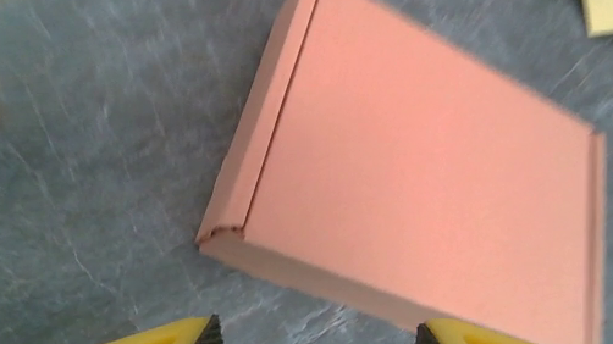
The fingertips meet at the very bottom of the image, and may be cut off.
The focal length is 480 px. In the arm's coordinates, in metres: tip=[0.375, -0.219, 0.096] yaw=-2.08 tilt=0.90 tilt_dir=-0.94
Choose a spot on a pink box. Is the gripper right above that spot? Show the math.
Pink box: at (398, 183)
Going straight down, the gripper lands at: (210, 338)
Gap right in the image ≈ 0.050 m
Gap up in the image ≈ 0.048 m
Image right, in the arm's axes = (cos(yaw), sin(yaw)) = (cos(-2.08), sin(-2.08)) = (-0.487, -0.873)
Image up, in the arm's axes = (-sin(yaw), cos(yaw)) = (0.873, -0.487)
Move = gap right × image right + gap up × image up = 0.050 × (-0.487, -0.873) + 0.048 × (0.873, -0.487) = (0.018, -0.067) m
New position = tip + move = (0.375, -0.219) + (0.018, -0.067) = (0.393, -0.286) m
Distance to move = √(0.018² + (-0.067)²) = 0.069 m
Lined up (within 0.02 m)? 0.069 ≥ 0.02, so no
